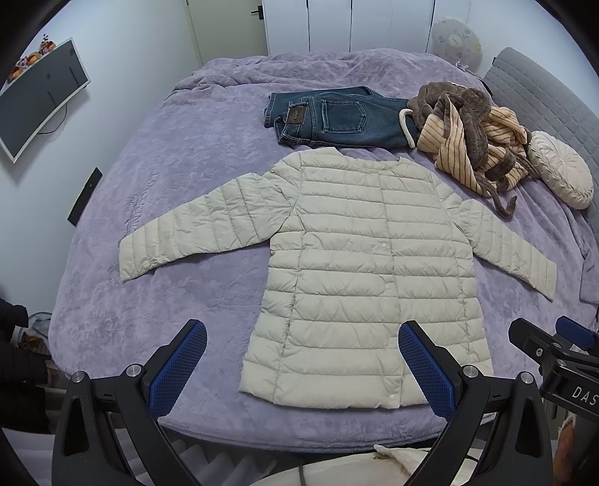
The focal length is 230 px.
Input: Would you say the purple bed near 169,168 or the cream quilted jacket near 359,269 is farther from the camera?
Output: The purple bed.
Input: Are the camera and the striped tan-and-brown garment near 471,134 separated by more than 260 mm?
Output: Yes.
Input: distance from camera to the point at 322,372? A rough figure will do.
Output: 292 mm.
